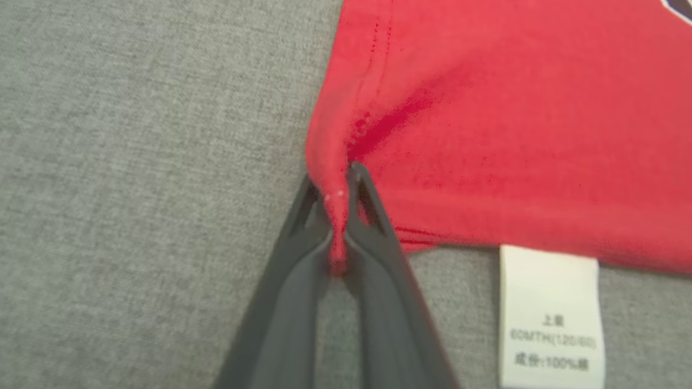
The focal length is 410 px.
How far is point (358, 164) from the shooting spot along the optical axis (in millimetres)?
102

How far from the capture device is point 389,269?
75mm

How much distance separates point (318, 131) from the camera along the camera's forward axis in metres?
0.106

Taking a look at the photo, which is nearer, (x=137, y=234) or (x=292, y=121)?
(x=137, y=234)

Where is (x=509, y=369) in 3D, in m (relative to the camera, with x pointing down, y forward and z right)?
(0.039, 0.097, 0.037)

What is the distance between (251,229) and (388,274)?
0.040 meters

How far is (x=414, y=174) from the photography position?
0.116m

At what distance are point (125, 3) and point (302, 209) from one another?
9.6 centimetres

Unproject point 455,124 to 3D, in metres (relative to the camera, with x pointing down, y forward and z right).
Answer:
(-0.021, 0.125, 0.033)

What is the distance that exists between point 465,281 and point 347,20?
0.296ft

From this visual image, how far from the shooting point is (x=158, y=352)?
8.6 cm

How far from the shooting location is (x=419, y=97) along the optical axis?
12.5 cm

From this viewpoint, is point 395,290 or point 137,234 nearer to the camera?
point 395,290

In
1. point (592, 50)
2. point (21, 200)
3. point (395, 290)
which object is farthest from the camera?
point (592, 50)

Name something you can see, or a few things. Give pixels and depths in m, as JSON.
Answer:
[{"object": "white care label", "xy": [551, 317], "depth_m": 0.102}, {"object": "red cloth", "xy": [541, 76], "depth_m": 0.142}]

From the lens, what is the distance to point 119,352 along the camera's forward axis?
8.5 cm

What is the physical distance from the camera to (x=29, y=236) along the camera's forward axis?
8.9 centimetres

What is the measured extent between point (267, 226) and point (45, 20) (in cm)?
9.6
